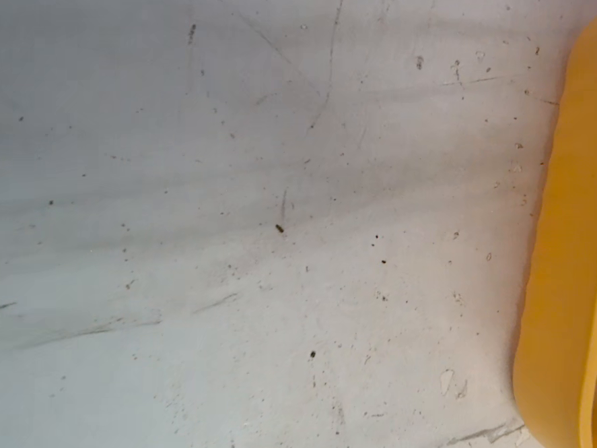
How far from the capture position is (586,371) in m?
0.147

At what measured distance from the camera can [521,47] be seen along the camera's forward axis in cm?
21.8

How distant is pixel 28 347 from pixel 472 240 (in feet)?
0.596

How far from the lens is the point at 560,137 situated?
203 mm

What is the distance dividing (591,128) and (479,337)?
10.6cm

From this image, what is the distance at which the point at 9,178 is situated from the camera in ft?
0.618

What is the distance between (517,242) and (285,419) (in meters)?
0.137

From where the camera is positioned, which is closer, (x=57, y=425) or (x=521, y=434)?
(x=57, y=425)

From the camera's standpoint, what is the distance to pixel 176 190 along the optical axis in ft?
0.640

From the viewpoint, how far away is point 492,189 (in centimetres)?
21.3

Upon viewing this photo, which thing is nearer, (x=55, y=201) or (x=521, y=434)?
(x=55, y=201)

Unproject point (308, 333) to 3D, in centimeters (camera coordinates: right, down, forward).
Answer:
(0.6, 4.5, 19.9)

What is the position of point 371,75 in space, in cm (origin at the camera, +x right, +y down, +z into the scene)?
(3.5, -6.2, 20.7)

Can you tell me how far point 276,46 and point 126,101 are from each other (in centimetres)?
6.1

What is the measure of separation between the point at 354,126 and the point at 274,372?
105mm

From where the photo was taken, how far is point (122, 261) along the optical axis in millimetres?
192

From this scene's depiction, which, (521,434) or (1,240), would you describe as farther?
(521,434)

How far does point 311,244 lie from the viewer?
20.1 centimetres

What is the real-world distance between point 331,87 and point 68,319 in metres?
0.131

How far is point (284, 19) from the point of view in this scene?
20.3 centimetres

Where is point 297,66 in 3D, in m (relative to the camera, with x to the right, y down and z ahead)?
(0.002, -0.062, 0.203)
